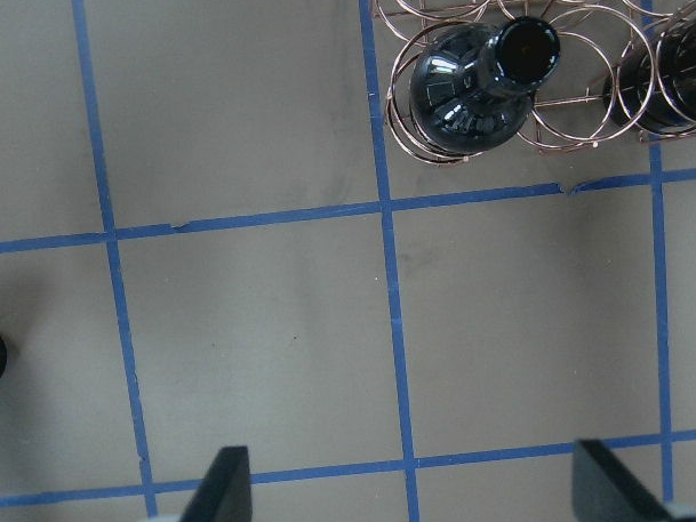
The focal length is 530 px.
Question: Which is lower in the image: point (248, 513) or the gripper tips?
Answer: Point (248, 513).

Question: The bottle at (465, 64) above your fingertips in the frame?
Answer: Yes.

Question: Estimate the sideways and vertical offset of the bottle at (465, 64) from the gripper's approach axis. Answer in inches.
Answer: Right 1.5 inches and up 5.9 inches.

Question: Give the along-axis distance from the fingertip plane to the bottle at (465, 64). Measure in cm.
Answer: About 12.8 centimeters.

